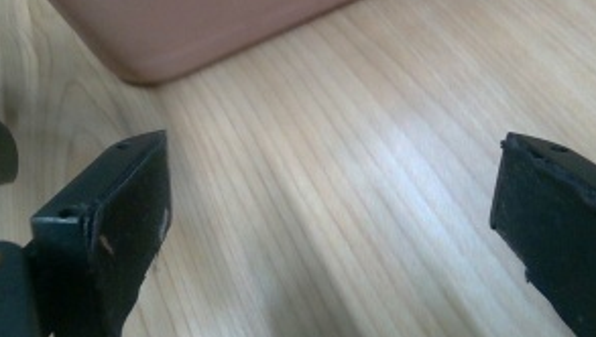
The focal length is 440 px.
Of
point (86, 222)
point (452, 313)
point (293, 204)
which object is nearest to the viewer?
point (86, 222)

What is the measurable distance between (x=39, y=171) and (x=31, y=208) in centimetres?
1.6

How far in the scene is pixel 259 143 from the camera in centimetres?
16.0

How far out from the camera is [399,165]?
0.487 ft

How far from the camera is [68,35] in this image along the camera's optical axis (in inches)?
8.03

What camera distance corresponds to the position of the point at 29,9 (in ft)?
0.719

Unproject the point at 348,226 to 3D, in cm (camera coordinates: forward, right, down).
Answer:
(14.0, 1.6, 1.8)

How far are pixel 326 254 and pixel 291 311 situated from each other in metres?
0.020

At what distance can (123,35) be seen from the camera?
152mm

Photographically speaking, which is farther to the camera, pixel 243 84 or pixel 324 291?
pixel 243 84

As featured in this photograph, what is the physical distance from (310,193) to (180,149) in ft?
0.173

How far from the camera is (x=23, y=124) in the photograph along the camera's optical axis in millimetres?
180

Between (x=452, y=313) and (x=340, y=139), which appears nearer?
(x=452, y=313)

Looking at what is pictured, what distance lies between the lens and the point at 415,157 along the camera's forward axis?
14.9cm

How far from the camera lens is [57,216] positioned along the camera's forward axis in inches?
2.39

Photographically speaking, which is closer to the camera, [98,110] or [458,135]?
[458,135]

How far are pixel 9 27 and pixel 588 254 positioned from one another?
253mm

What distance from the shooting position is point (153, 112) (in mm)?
174

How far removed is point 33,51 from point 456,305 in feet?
0.680

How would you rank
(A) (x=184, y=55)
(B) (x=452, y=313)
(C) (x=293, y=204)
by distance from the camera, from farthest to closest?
(A) (x=184, y=55) → (C) (x=293, y=204) → (B) (x=452, y=313)

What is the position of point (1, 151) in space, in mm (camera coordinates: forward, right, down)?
(91, -63, -4)

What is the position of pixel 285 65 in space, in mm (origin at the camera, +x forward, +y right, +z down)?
(177, -5, -42)

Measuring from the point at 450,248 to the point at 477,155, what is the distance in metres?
0.034
